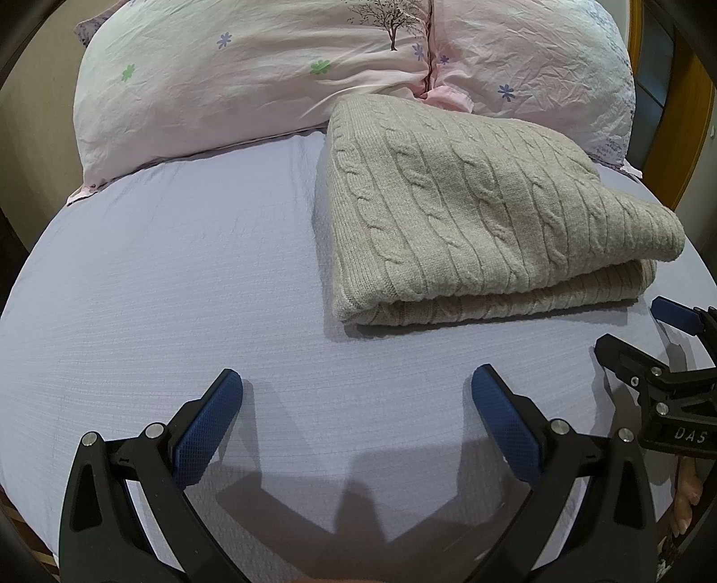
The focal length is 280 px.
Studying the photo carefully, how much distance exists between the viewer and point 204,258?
0.474ft

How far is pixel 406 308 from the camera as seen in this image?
11.3cm

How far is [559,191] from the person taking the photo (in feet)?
0.309

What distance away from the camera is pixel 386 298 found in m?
0.103

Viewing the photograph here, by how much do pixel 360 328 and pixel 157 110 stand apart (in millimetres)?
320

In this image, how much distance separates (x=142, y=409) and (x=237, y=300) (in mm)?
74

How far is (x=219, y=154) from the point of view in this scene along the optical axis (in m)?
0.250

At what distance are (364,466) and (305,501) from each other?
0.083 feet

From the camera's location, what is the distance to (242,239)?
6.04 inches

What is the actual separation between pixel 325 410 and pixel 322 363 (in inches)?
0.76

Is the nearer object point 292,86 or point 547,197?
point 547,197

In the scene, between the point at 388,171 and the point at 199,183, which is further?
the point at 199,183

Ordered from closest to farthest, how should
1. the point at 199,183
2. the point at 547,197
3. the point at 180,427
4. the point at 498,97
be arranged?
the point at 180,427
the point at 547,197
the point at 199,183
the point at 498,97

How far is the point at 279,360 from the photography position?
0.108 m

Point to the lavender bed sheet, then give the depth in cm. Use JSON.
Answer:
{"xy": [179, 278], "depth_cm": 13.5}

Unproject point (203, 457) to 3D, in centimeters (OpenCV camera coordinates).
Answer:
(-4.9, 5.2, 6.5)

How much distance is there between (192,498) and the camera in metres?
0.069

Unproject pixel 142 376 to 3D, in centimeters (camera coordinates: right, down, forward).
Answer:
(-10.4, 4.1, 9.7)

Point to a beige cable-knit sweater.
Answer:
(474, 210)
